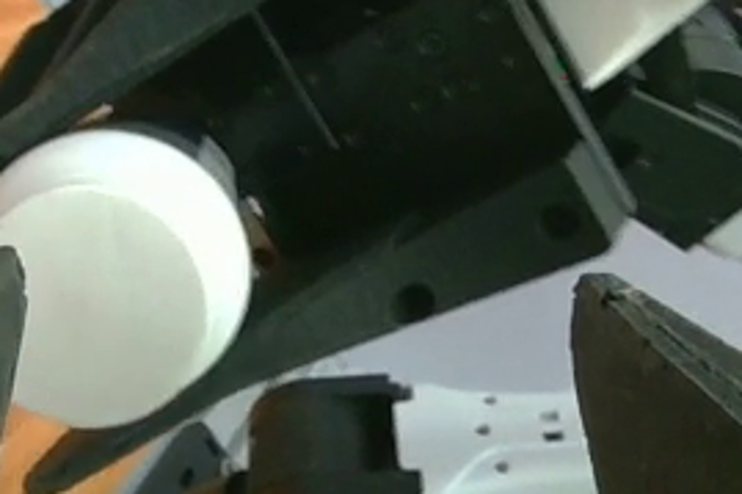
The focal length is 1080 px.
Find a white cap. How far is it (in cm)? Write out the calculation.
Location: (125, 230)
Edge pixels: (82, 130), (152, 406)
Span in pixels = sqrt((152 - 82)**2 + (406 - 130)**2) = 285 px
Real span ~ 4.7 cm
Distance from the camera = focal length * real span / span in pixels = 1080 * 4.7 / 285 = 17.8 cm
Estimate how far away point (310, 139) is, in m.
0.24
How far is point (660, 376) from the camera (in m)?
0.11
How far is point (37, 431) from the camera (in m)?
0.51
